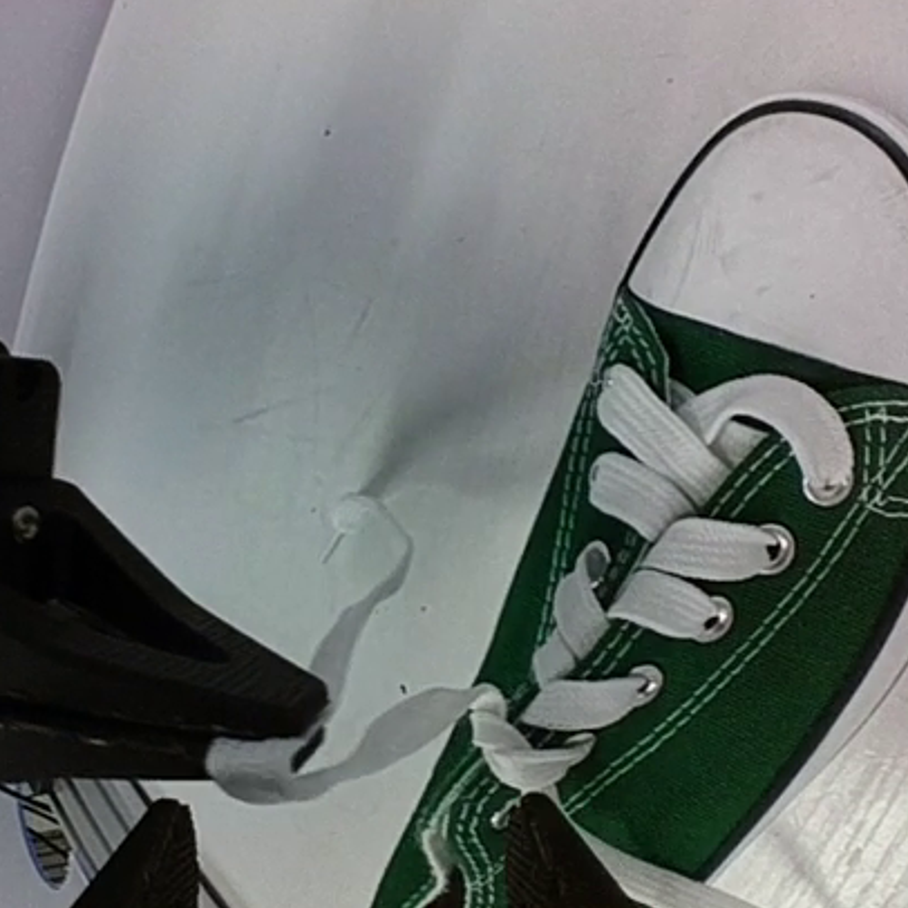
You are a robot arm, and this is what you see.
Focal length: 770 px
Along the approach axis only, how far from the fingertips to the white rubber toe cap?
2.6 inches along the approach axis.

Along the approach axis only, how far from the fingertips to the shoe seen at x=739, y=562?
1.6 inches along the approach axis.

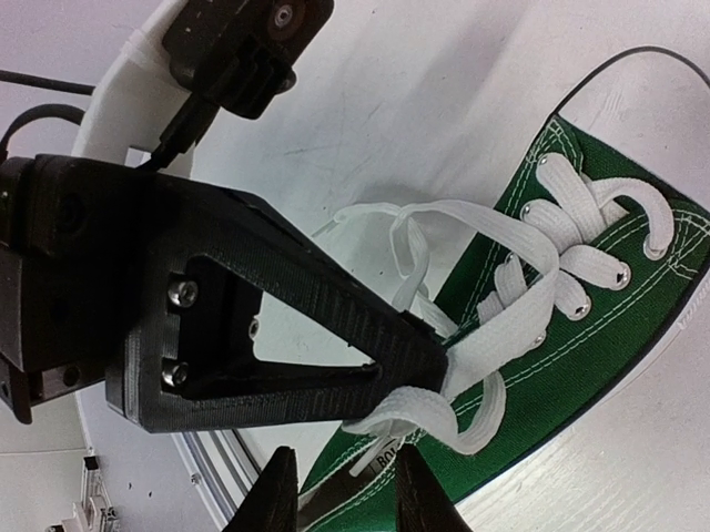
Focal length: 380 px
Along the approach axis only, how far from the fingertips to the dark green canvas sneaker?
1.0 inches along the approach axis.

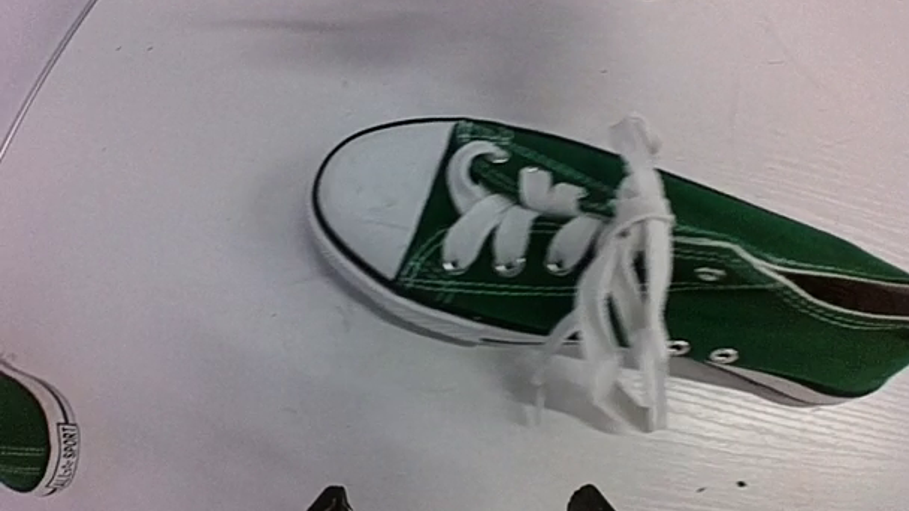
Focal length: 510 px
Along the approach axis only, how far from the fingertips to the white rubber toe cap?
4.6 inches along the approach axis.

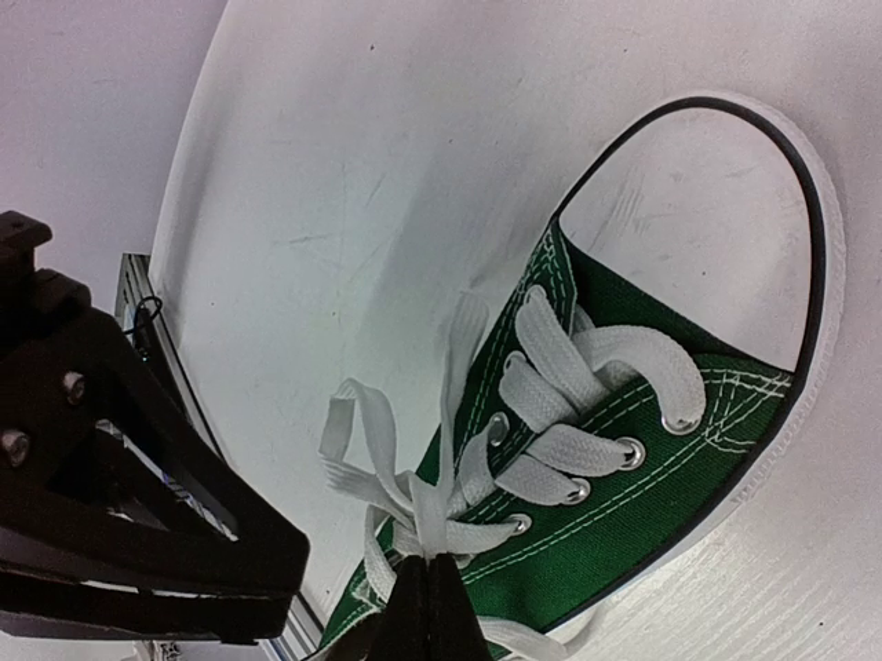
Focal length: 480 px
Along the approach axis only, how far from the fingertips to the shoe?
0.7 inches along the approach axis.

